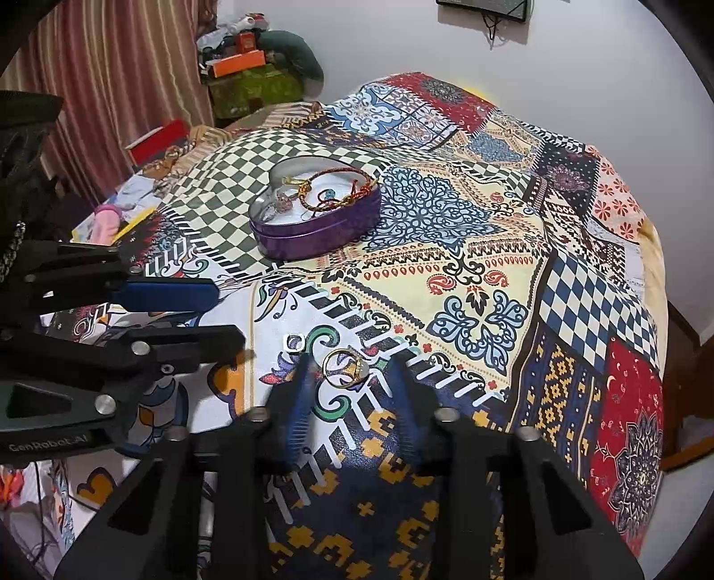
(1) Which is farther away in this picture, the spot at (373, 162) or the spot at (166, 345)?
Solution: Between the spot at (373, 162) and the spot at (166, 345), the one lying at greater depth is the spot at (373, 162).
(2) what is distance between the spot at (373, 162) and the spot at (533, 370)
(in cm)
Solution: The real-world distance between the spot at (373, 162) and the spot at (533, 370) is approximately 23.2 cm.
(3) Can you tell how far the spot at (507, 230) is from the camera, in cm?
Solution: The distance from the camera to the spot at (507, 230) is 17.9 cm.
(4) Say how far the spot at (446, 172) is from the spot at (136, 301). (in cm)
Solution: The vector from the spot at (446, 172) to the spot at (136, 301) has a length of 28.8 cm.
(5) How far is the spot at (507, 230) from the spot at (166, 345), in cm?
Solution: A straight line from the spot at (507, 230) to the spot at (166, 345) would be 22.1 cm long.
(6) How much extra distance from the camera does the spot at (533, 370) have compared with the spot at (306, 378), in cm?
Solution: Behind the spot at (306, 378), at a greater camera distance, sits the spot at (533, 370), by 3.0 cm.
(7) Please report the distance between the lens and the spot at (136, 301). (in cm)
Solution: The camera is separated from the spot at (136, 301) by 10.4 cm.
